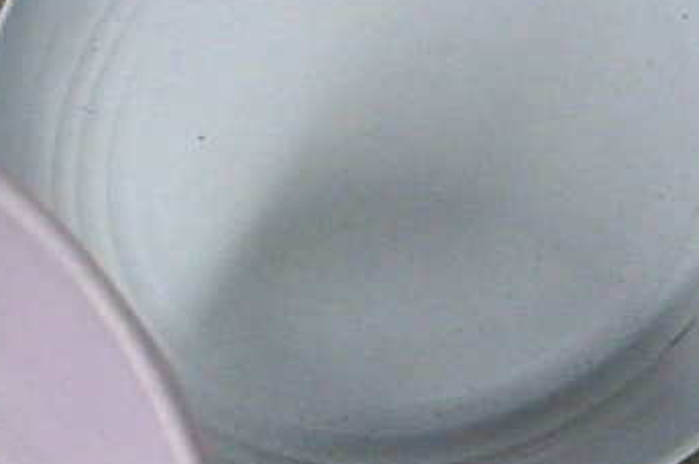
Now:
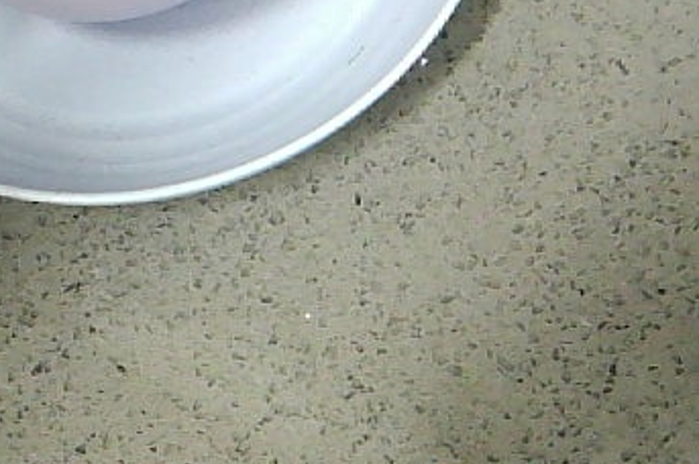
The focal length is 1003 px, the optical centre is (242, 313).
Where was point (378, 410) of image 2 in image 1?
out of view
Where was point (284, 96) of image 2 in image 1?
[586, 399]
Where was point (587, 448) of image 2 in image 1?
out of view
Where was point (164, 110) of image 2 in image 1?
[427, 406]
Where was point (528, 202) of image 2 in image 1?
out of view
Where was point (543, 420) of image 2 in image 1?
out of view
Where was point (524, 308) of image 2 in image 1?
out of view
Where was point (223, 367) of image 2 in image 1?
out of view
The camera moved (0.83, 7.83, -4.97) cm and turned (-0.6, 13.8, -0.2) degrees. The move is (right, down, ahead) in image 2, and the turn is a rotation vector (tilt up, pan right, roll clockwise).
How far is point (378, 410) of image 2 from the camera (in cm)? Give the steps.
In image 1: out of view, so can't triangulate
Estimated depth: about 26.6 cm
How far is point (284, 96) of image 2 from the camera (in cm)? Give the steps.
In image 1: (586, 399)
Lens distortion: small
With the camera's turn undone = (586, 399) rotated by (0.6, -13.8, 0.2) degrees = (332, 385)
Disparity in y = 385 - 96 = 289 px
Pixels from centre = 385 - 313 = 72 px
Depth = (focal length * move down - pixels from centre * move ahead) / disparity = (1003 * 7.83 - 72 * (-4.97)) / 289 = (7853.49 - (-357.84)) / 289 = 8211.33 / 289 = 28.4 cm
